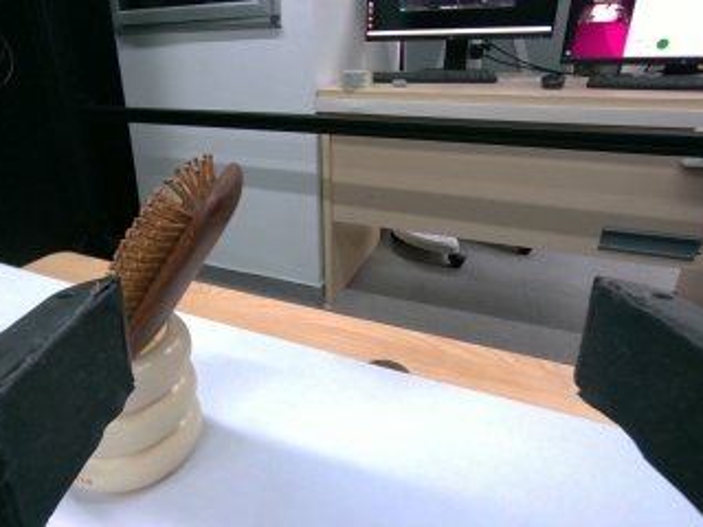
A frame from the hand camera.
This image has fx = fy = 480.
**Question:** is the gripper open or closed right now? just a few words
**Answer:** it's wide open

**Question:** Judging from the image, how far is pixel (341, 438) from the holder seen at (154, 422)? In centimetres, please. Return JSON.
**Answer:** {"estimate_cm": 13.6}

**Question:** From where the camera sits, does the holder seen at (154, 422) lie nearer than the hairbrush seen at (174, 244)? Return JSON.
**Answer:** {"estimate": false}

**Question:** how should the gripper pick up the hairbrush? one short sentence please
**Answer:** grip the wooden sides of the head gently and lift it up, keeping off the bristles.

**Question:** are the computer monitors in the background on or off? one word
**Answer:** on

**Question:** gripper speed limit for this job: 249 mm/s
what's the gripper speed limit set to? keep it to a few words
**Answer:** 249 mm/s

